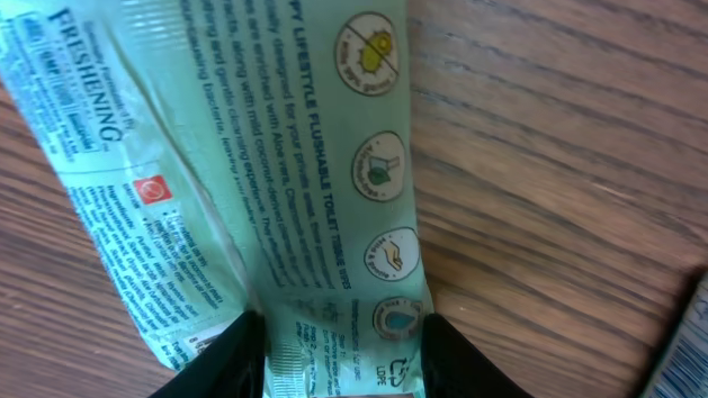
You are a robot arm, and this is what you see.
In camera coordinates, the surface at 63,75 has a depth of 6.8 cm.
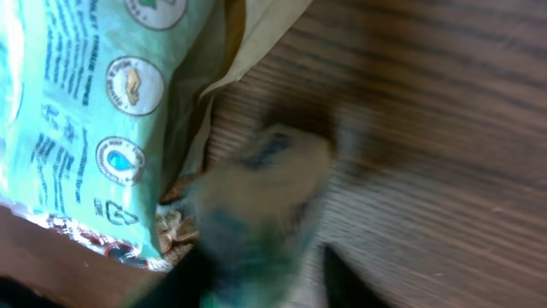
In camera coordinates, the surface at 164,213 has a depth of 11.1 cm.
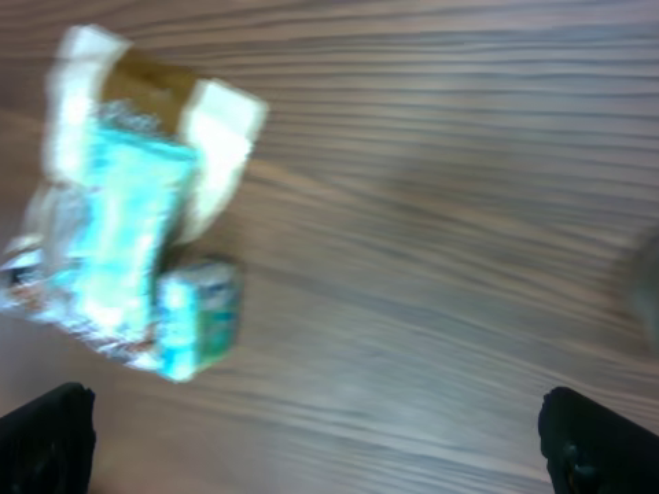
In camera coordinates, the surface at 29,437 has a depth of 7.5 cm.
